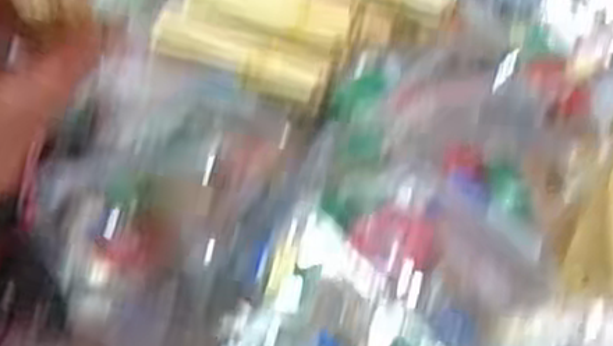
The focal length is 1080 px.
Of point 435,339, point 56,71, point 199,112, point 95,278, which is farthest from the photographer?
point 199,112

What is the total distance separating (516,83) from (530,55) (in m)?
0.028

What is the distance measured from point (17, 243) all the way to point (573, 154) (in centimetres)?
24.0

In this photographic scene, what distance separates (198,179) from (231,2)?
10.2 centimetres

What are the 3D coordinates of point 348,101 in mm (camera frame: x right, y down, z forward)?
(18, -31, 467)

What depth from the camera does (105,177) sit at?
0.449 meters

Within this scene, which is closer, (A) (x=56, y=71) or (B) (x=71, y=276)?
(A) (x=56, y=71)

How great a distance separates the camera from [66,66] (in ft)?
1.151

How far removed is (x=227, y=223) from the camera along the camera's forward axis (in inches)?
17.48

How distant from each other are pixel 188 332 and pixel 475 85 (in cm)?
16.8

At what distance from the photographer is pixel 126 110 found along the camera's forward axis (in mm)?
484

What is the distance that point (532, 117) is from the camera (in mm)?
483

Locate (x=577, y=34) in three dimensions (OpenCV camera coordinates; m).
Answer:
(0.133, -0.068, 0.533)

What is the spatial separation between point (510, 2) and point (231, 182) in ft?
0.654

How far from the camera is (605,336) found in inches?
15.65

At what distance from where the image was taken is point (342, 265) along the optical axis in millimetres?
390

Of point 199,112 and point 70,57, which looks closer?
point 70,57

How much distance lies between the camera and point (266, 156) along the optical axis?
46.0 cm

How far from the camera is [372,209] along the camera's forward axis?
16.36 inches

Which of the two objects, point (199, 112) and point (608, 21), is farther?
point (608, 21)

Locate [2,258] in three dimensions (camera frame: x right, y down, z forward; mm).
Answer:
(-115, 32, 408)

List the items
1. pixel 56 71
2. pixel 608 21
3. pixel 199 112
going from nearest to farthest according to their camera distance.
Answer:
pixel 56 71 → pixel 199 112 → pixel 608 21

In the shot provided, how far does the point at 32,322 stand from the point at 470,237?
169mm
